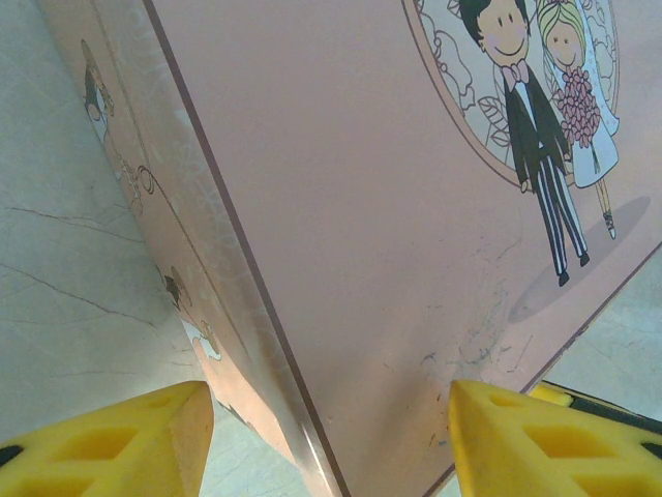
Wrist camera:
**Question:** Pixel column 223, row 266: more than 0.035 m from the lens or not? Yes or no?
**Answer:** Yes

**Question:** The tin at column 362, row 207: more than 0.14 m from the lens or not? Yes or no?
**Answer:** No

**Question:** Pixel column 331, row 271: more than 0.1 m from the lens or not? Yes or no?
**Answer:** No

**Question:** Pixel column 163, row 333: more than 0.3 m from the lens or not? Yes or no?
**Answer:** No

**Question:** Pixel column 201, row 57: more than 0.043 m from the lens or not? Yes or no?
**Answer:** Yes

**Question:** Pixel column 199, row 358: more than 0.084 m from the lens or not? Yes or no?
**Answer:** Yes

